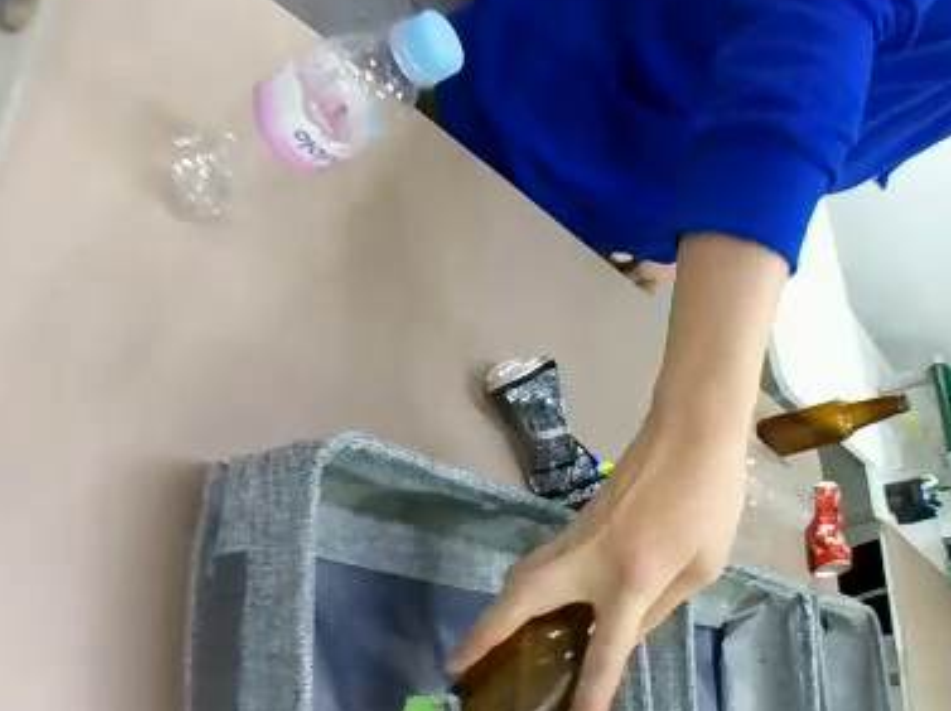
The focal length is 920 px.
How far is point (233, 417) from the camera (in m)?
0.45
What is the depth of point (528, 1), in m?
0.75
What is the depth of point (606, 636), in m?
0.41
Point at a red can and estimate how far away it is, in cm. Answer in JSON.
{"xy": [826, 533], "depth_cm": 118.5}
